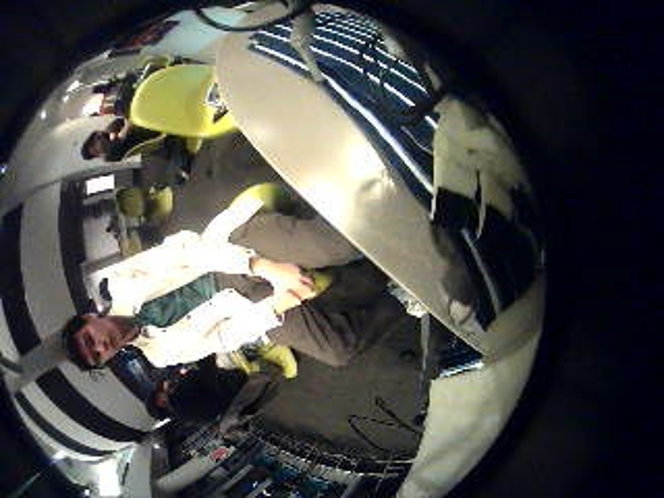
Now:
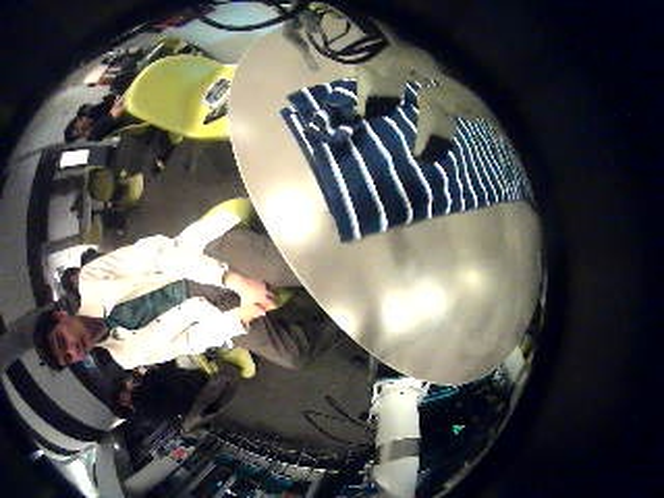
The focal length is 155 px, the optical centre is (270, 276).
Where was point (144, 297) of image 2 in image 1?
[173, 293]
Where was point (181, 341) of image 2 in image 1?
[214, 337]
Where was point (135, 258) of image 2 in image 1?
[162, 254]
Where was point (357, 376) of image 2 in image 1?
[408, 373]
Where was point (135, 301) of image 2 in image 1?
[164, 298]
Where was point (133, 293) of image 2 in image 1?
[162, 290]
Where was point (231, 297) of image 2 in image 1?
[262, 286]
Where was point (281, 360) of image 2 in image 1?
[323, 355]
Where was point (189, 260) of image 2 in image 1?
[215, 250]
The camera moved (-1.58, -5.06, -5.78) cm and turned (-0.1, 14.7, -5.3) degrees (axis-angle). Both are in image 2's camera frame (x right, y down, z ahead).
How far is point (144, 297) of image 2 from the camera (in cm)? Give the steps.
Match in image 1: (173, 293)
Lens distortion: too large to triangulate
Depth ≈ 44.3 cm
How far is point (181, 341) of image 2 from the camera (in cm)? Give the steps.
Match in image 1: (214, 337)
Lens distortion: too large to triangulate
Depth ≈ 51.1 cm
